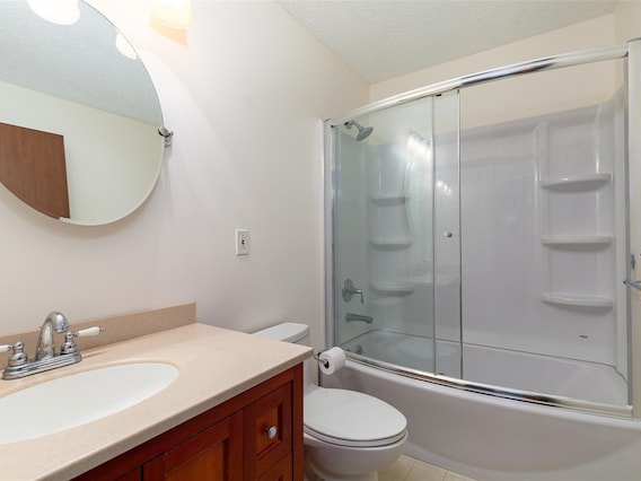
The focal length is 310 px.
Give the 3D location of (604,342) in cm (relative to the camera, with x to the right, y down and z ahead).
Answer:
(168, 61, 183)

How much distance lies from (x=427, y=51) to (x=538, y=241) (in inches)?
57.9

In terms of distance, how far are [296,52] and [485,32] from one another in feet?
3.89

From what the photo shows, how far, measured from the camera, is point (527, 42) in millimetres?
2019

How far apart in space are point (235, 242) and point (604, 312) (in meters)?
2.16

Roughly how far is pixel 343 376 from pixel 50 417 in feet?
4.74

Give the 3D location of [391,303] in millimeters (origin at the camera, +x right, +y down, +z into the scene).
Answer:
(482, 428, 2122)

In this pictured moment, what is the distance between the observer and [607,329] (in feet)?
5.99

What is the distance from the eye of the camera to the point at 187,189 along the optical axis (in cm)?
125

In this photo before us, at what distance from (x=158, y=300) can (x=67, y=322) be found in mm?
320

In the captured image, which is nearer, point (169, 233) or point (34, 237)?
point (34, 237)

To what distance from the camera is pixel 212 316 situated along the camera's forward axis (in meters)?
1.32

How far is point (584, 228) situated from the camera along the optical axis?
6.27 feet

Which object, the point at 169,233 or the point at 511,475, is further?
the point at 511,475

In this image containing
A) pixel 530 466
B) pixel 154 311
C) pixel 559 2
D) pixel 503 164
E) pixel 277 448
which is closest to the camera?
pixel 277 448

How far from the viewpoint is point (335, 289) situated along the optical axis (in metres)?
2.07

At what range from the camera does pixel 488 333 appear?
7.15 feet

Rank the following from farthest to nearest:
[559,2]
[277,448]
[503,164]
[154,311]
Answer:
[503,164]
[559,2]
[154,311]
[277,448]

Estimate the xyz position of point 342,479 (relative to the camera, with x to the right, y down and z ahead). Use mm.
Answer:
(88, 956, 1247)

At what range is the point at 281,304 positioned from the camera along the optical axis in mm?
1690

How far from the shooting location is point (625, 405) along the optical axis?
1.25m

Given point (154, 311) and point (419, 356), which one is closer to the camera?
point (154, 311)

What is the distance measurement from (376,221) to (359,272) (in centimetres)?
37
